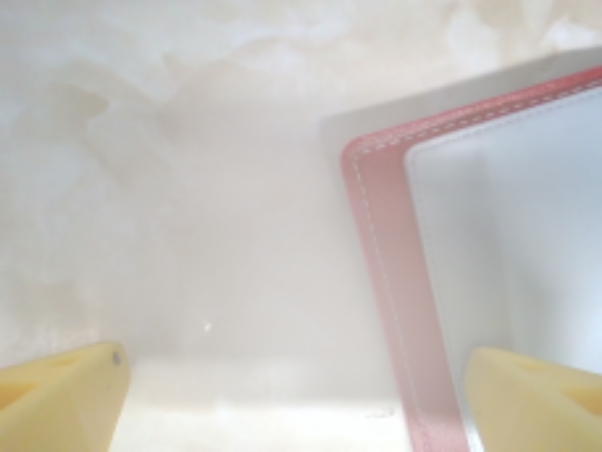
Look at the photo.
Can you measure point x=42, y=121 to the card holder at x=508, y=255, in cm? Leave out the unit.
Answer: 11.6
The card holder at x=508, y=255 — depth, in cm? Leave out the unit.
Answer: 8.9
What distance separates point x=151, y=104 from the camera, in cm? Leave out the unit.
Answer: 8.5
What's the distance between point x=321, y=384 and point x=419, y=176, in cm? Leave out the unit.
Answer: 6.0
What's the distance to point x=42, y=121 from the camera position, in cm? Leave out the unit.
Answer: 8.6
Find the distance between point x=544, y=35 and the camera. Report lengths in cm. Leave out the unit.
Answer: 8.1
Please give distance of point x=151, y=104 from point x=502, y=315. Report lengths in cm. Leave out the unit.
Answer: 9.9
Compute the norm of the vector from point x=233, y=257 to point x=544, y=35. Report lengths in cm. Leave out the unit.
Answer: 8.7
